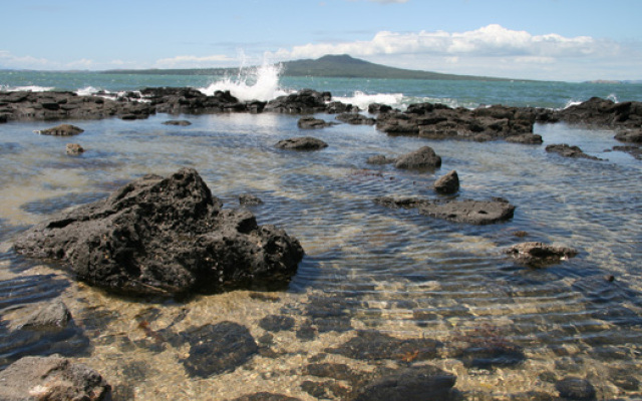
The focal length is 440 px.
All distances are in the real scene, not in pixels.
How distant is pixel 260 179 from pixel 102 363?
9.31m

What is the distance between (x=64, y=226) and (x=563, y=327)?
7.85 metres

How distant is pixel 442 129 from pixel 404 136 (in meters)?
2.68

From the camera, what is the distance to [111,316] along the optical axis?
5.42 metres

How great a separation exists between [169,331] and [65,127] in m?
21.0

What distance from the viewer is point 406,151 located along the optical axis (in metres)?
20.2

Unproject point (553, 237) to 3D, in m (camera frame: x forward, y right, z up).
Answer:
(8.73, 4.57, -0.72)

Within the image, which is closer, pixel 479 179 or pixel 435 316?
pixel 435 316

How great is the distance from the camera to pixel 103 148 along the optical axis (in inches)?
725

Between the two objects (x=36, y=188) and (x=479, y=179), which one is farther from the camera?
(x=479, y=179)

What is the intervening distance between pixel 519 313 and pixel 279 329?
3.08 meters

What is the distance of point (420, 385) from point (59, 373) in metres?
3.33

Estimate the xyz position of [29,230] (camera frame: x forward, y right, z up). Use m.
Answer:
(7.66, -5.03, -0.51)

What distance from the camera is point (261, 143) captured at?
21.3 m

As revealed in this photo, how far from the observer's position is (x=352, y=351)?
15.9ft

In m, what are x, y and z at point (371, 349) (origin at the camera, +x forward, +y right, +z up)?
(4.88, 0.56, -1.64)

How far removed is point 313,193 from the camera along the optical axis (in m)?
11.9

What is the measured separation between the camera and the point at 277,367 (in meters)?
4.56

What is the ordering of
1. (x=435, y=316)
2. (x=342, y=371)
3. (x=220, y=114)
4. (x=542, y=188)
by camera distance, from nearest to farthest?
(x=342, y=371), (x=435, y=316), (x=542, y=188), (x=220, y=114)

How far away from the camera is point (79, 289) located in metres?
6.07

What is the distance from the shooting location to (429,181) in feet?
45.3

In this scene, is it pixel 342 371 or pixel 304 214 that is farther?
pixel 304 214

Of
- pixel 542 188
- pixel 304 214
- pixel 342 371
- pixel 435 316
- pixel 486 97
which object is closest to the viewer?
pixel 342 371
